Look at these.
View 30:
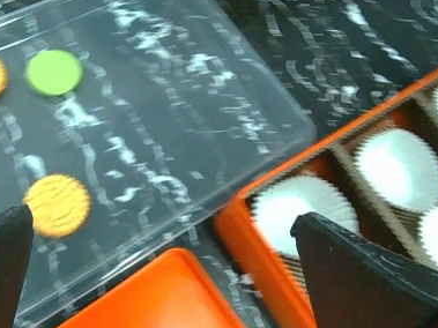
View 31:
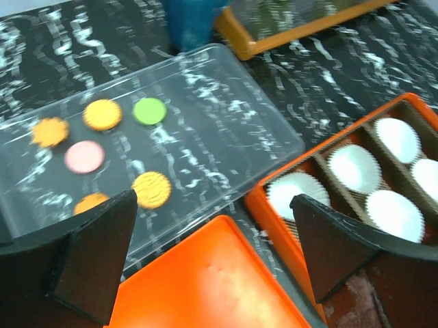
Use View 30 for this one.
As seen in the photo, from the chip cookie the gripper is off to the right.
